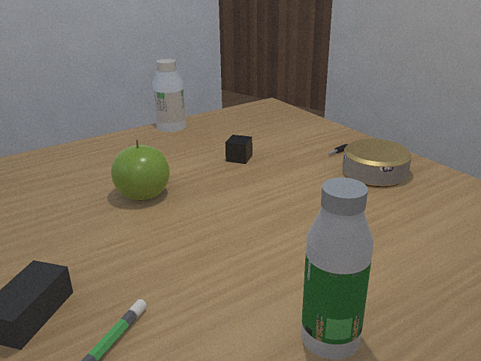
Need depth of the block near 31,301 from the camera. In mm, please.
375 millimetres
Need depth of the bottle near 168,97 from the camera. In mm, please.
758 millimetres
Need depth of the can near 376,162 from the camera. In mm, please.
586 millimetres
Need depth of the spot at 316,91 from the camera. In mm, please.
3743 millimetres
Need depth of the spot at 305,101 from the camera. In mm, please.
3840 millimetres
